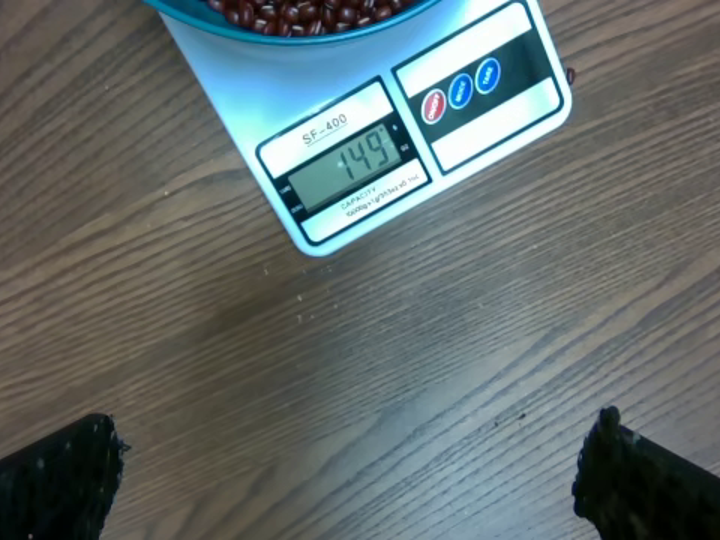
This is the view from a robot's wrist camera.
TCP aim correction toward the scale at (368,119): right 0.00 m, then up 0.04 m
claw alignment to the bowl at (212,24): left 0.05 m, then up 0.08 m
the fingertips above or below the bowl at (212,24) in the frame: below
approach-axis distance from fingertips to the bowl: 0.13 m
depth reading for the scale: 0.23 m
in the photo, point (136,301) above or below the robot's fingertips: above
